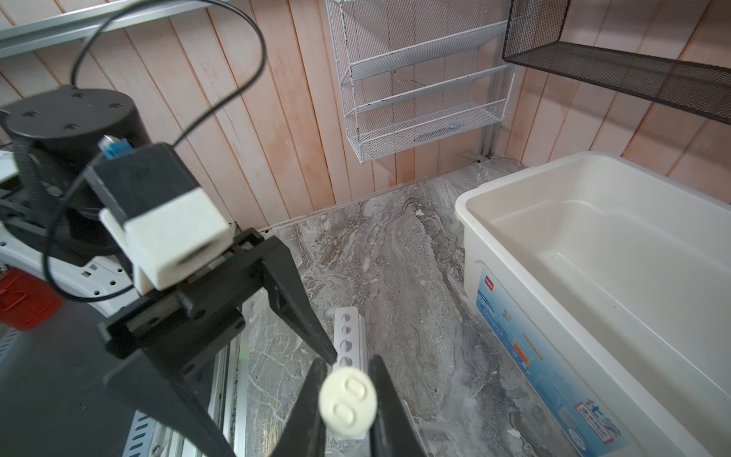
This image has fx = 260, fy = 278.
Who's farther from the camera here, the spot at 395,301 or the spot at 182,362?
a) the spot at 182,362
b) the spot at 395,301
b
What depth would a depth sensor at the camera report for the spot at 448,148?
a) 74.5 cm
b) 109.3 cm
a
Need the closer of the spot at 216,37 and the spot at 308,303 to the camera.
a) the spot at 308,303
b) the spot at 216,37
a
